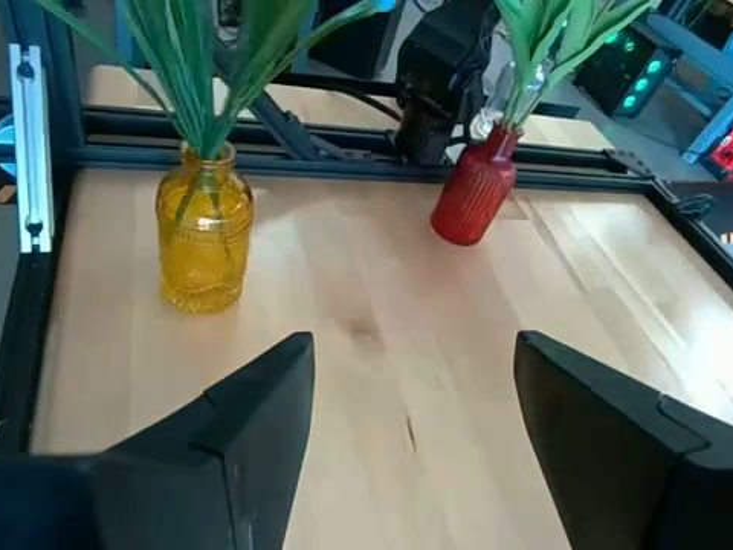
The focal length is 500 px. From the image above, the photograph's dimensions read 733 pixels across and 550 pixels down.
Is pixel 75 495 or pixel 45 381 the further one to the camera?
pixel 45 381

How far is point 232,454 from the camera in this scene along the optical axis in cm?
6.1

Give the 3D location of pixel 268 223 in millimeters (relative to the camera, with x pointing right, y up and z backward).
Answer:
(-92, 48, -467)

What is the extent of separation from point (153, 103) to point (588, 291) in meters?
0.513

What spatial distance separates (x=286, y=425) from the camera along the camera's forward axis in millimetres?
82

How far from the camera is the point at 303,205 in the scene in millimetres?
498

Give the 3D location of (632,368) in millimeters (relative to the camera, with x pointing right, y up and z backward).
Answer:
(250, -88, -464)

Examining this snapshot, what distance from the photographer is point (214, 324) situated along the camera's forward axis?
1.234 feet

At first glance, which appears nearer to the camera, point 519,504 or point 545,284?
point 519,504

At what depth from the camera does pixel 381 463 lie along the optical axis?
33.6 cm

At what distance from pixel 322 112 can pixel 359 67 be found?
6.941ft

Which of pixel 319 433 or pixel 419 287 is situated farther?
pixel 419 287

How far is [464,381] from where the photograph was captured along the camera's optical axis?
0.402 meters

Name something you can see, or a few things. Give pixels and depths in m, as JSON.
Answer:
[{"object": "yellow vase", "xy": [205, 229], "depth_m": 0.316}]

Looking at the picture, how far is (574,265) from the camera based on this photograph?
1.803ft

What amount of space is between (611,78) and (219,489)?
12.530 feet

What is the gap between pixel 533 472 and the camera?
1.189ft

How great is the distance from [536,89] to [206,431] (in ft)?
1.339
